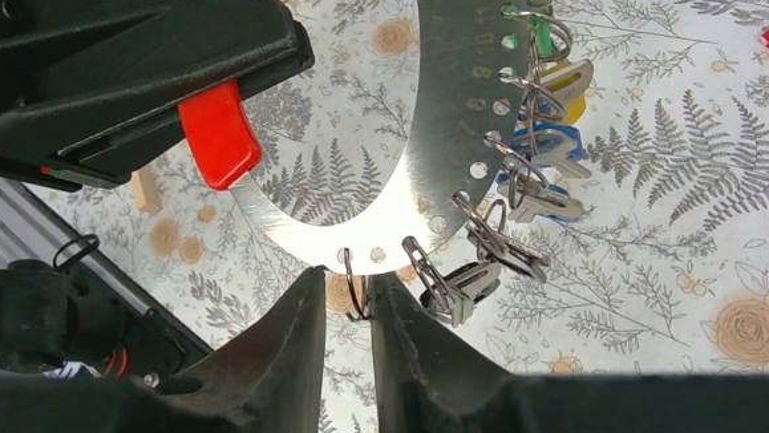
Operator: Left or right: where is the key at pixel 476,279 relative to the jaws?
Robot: Right
